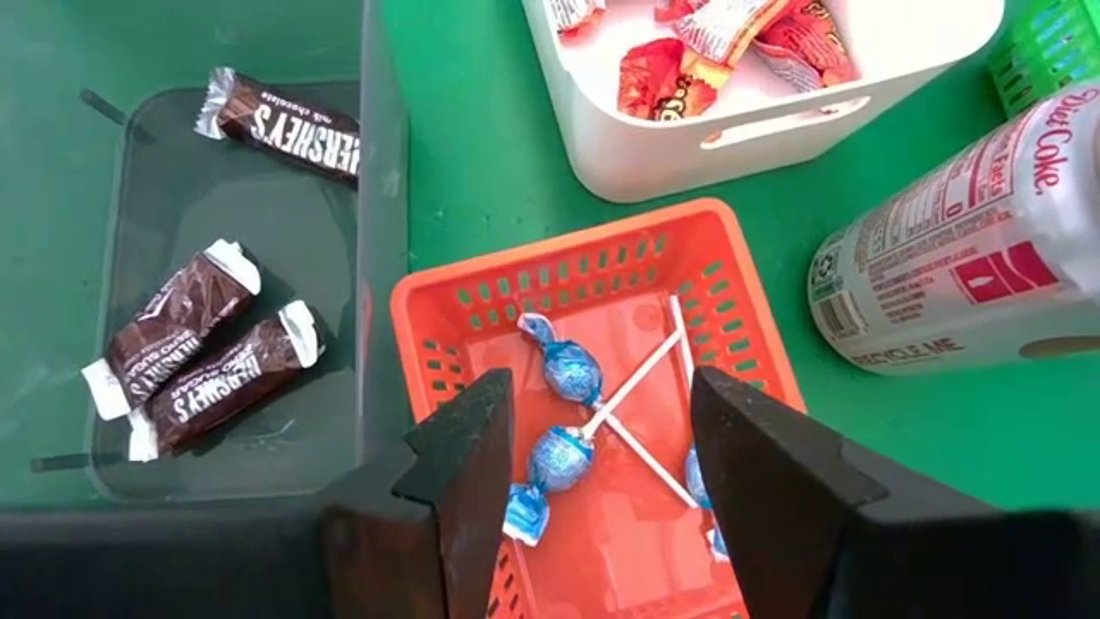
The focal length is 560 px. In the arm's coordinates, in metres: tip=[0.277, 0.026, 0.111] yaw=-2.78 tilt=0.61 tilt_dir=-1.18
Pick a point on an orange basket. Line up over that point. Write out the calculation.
Orange basket: pixel (653, 294)
Spot straight below the gripper: (580, 425)
Offset right in the picture ≈ 0.031 m
Offset up in the picture ≈ 0.053 m
Picture right, in the arm's axes = (cos(yaw), sin(yaw)) = (cos(-2.78), sin(-2.78)) = (-0.935, -0.354)
Picture up, in the arm's axes = (-sin(yaw), cos(yaw)) = (0.354, -0.935)
Move = offset right × picture right + offset up × picture up = 0.031 × (-0.935, -0.354) + 0.053 × (0.354, -0.935) = (-0.010, -0.061) m
Goal = tip + move = (0.277, 0.026) + (-0.010, -0.061) = (0.267, -0.035) m
Distance to move = √((-0.010)² + (-0.061)²) = 0.062 m
Lined up to begin with (within 0.02 m)? 0.062 ≥ 0.02, so no
